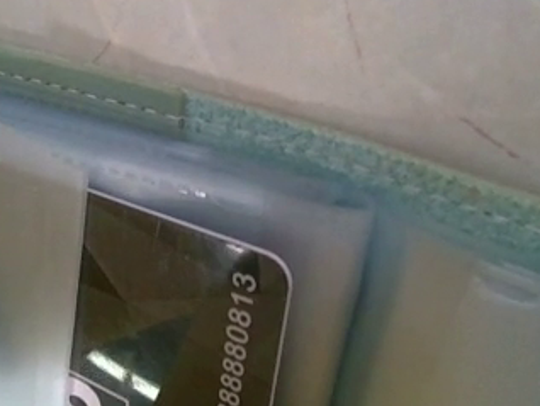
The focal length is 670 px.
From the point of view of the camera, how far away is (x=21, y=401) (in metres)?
0.095

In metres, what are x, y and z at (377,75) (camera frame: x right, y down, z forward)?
(0.011, -0.013, 0.072)

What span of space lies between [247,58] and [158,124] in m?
0.014

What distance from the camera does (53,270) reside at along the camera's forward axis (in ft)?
0.268

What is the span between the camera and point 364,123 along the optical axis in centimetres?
7.4

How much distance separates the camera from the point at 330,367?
7.7 cm

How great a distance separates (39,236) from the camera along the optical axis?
0.081 m

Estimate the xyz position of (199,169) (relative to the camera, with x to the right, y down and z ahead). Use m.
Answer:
(-0.008, -0.004, 0.073)

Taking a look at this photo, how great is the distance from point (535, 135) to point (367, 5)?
21mm

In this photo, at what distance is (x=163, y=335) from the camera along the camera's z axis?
79 mm

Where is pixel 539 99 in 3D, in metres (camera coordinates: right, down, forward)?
(0.025, -0.010, 0.067)

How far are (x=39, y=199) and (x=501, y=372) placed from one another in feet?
0.180

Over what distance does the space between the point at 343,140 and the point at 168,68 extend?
0.077 ft

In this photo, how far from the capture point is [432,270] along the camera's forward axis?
0.071 m

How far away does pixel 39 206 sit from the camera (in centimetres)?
7.9

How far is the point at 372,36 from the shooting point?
7.1 cm

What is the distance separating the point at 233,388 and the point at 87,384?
2.2 cm
